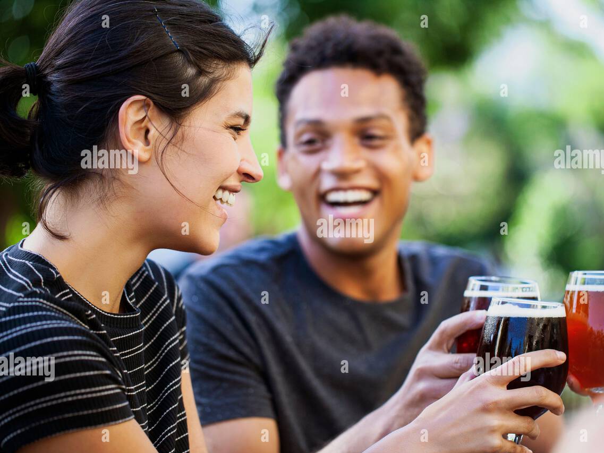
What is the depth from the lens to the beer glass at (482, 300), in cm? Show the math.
Edge pixels: (462, 298), (540, 298)
Real span parallel to the image plane ≈ 8.2 cm
Span in the image = 540 - 462 = 78 px
Focal length ≈ 900 px
Distance = focal length × real span / span in the image = 900 × 8.2 / 78 = 94.6 cm
